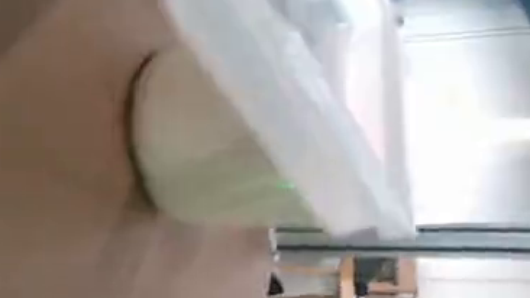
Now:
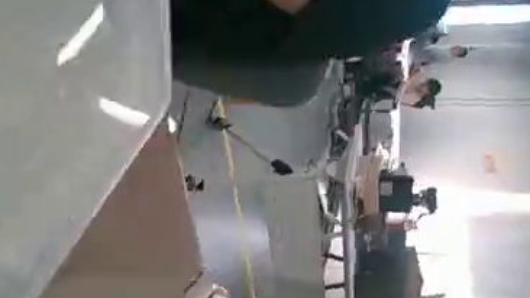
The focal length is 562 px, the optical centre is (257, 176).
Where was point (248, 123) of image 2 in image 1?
hidden
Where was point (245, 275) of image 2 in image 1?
hidden
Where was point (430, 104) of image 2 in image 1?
hidden
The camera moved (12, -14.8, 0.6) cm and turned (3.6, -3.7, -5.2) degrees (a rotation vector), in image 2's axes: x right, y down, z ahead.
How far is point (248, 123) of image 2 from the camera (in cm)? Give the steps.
Same point in image 1: hidden, so can't triangulate
Estimated depth: about 339.1 cm
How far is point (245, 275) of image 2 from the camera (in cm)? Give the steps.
Same point in image 1: hidden, so can't triangulate
Estimated depth: about 360.3 cm
